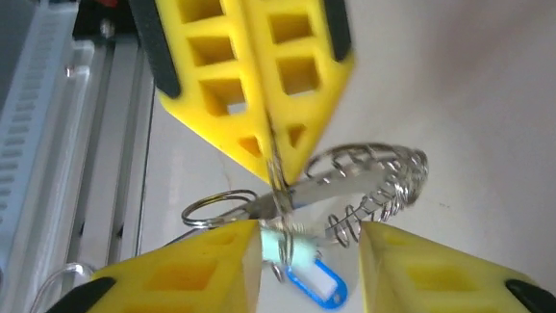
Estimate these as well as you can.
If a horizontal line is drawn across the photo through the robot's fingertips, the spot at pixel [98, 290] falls below it.
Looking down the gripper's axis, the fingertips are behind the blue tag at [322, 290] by 103mm.
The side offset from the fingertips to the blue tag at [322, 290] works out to 9mm to the right.
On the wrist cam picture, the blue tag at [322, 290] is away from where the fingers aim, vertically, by 156mm down.
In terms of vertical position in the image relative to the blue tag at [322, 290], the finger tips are further up.
